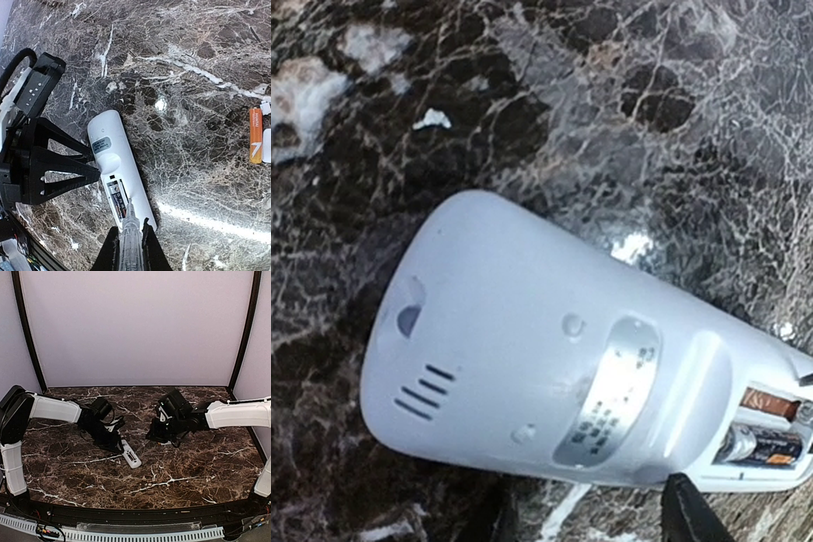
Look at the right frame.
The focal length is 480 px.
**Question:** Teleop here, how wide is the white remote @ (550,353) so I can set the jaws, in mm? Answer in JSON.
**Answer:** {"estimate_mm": 40}

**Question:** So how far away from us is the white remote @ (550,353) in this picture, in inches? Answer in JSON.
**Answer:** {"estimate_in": 2.7}

